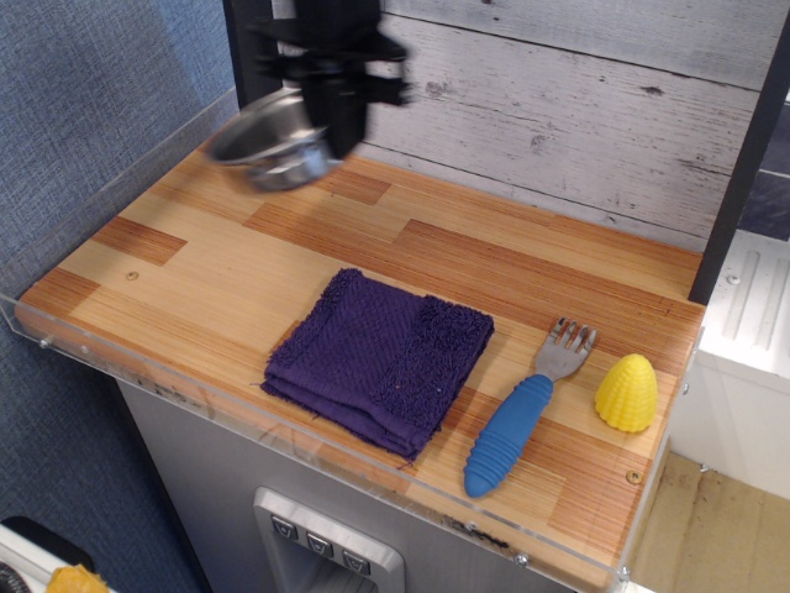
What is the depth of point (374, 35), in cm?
39.6
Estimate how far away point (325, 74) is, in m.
0.411
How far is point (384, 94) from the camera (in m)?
0.395
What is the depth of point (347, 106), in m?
0.405
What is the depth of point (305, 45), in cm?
39.6
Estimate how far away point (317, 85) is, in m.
0.413
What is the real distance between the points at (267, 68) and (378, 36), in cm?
7.6
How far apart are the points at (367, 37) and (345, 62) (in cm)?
1.8
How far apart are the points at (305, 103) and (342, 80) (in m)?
0.034
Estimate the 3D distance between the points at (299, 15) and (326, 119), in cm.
6.4
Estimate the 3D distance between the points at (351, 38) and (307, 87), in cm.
3.6
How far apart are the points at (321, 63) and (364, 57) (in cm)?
4.5
